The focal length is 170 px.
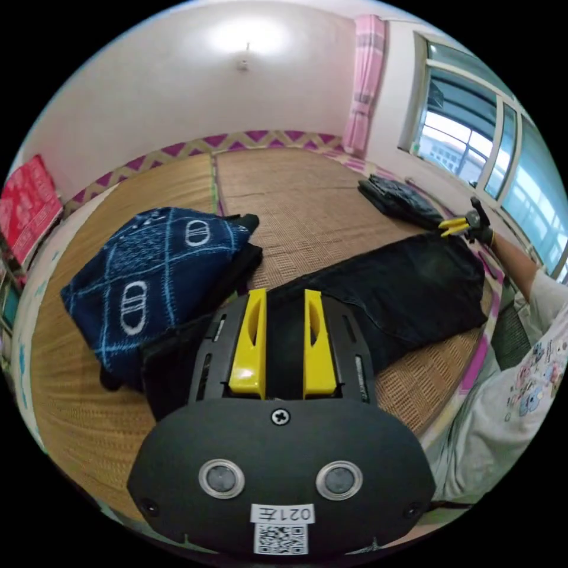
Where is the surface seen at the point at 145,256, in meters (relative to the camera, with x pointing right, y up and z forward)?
(-0.246, 0.056, 0.224)

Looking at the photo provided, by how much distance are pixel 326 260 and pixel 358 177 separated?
2.987ft

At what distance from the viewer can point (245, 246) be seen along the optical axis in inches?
13.18

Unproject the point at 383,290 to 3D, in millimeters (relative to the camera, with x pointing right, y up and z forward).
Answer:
(211, -2, 333)

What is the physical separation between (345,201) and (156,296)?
0.699 m

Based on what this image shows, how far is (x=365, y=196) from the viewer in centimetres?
66.6

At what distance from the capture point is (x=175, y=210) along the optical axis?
0.311m

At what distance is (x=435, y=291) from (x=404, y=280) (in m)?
0.112

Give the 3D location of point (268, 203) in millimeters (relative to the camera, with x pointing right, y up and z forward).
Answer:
(-67, 303, 549)

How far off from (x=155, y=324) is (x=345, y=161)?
1.783 m

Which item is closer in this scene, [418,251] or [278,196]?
[418,251]

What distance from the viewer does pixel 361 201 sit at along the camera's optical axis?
0.630m

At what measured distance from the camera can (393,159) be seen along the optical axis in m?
1.214

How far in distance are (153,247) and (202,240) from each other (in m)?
0.094

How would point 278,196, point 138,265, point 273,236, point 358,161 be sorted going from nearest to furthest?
1. point 138,265
2. point 273,236
3. point 278,196
4. point 358,161

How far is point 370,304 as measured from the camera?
308mm

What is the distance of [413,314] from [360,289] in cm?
13.6

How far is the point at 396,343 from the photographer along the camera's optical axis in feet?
0.854

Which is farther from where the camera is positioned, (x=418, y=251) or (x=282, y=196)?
(x=282, y=196)

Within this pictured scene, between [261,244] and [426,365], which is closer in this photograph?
[426,365]

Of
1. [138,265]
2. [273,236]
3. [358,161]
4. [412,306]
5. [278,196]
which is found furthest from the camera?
[358,161]

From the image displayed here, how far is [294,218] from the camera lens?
1.622ft

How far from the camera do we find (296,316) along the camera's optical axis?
0.281m
